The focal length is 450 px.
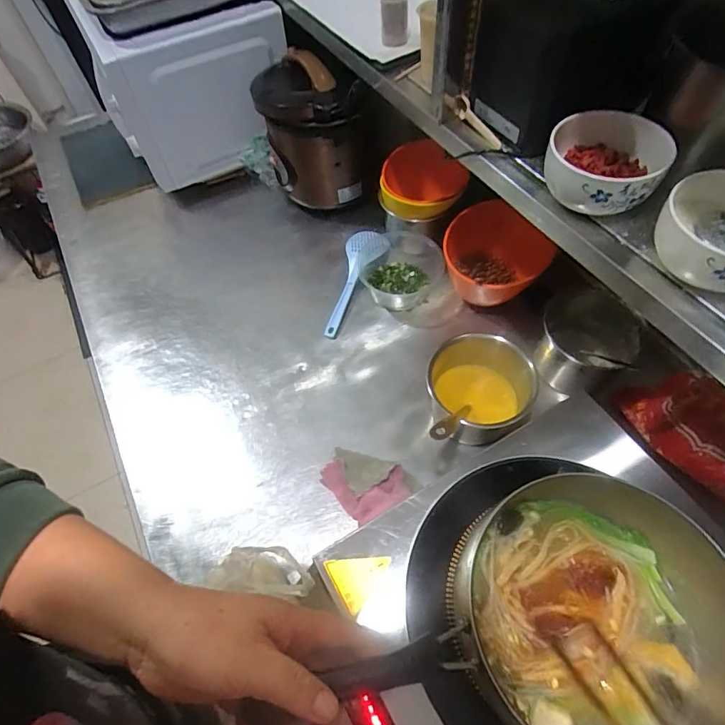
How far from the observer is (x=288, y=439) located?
647 millimetres

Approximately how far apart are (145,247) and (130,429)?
0.392 meters

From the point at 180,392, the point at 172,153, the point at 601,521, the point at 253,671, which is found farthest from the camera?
the point at 172,153

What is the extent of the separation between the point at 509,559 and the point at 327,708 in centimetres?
22.7

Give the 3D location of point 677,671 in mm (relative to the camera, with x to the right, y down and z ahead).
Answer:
(254, 249, 359)

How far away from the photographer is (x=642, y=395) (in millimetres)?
623

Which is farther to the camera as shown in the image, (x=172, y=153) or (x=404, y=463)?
(x=172, y=153)

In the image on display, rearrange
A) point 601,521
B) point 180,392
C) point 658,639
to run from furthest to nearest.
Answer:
point 180,392, point 601,521, point 658,639

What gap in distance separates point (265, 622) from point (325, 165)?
2.385 feet

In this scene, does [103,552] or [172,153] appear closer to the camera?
[103,552]

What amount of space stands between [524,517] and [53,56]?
80.15 inches

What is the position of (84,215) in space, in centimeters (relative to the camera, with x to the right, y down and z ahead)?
(-57.2, -30.2, 91.5)

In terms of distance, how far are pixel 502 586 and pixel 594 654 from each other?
0.268 ft

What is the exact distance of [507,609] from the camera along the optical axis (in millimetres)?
389

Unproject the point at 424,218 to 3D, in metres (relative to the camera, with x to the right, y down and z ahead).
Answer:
(0.104, -0.243, 0.755)

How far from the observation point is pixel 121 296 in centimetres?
78.9

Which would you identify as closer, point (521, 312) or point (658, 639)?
point (658, 639)

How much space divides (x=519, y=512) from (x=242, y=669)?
0.287 metres

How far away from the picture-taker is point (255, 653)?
249 millimetres

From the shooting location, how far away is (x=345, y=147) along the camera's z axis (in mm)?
767

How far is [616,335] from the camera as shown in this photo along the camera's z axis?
0.663 metres

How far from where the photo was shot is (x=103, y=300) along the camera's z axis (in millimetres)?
793

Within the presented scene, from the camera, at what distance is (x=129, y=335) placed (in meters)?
0.756
